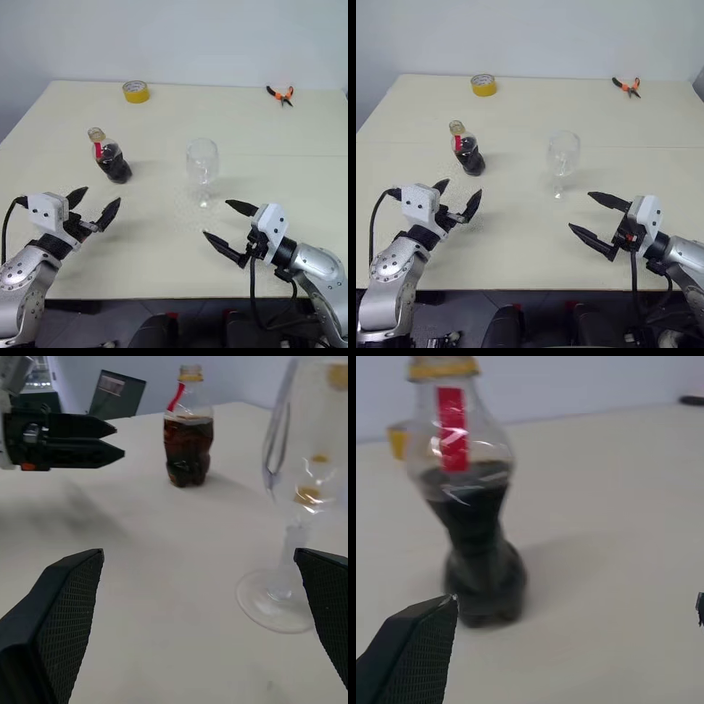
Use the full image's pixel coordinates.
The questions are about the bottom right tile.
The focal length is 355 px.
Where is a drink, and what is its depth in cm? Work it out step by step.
Location: (472, 516)
Edges: (426, 501), (512, 470)
Apparent size = sqrt((512 - 426)^2 + (501 - 470)^2) = 91 px
Real size: about 4.7 cm
Depth = focal length * real size / apparent size = 355 * 4.7 / 91 = 18.3 cm
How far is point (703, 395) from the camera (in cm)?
70.5
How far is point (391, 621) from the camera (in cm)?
7.5
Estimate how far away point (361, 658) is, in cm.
6.5
